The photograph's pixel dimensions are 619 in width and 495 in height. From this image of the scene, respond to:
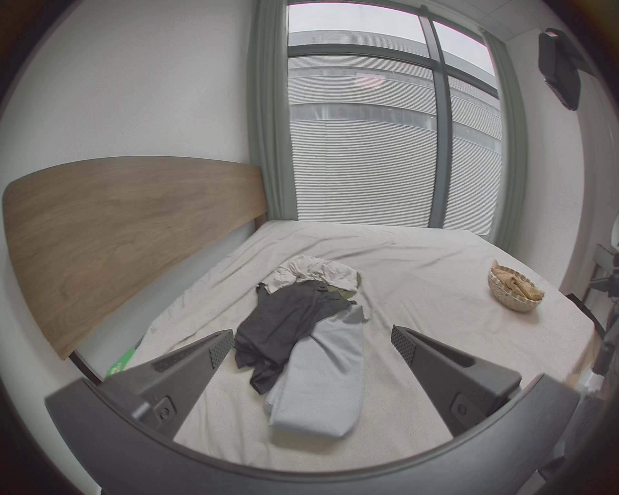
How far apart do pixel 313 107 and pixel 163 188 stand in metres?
1.362

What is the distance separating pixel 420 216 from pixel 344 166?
2.840 feet

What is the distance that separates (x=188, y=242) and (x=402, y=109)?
1830mm

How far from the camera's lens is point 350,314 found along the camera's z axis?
0.432 m

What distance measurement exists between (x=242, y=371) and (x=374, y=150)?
162.2 cm

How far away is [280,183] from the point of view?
51.34 inches

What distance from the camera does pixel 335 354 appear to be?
1.070 ft

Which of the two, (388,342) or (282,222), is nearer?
(388,342)

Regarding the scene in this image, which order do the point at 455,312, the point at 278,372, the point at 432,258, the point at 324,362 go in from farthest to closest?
1. the point at 432,258
2. the point at 455,312
3. the point at 324,362
4. the point at 278,372

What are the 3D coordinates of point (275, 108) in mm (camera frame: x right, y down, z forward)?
(-256, -1080, 1044)

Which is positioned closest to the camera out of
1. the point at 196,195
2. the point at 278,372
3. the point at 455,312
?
the point at 278,372

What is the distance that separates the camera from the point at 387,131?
118.0 cm

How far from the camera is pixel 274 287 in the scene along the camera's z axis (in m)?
0.505

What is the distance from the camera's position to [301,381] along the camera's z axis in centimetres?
25.3

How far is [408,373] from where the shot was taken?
27.4 cm

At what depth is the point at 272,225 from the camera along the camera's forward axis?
1269 mm

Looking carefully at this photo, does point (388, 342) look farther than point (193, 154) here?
No

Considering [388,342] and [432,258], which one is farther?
[432,258]

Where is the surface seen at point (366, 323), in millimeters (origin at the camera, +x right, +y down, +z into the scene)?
(159, 210, 428)

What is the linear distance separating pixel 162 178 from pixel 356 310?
760mm

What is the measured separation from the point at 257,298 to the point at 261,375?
0.840 ft

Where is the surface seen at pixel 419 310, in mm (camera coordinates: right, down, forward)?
(349, 197, 447)

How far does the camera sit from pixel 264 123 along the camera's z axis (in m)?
1.115
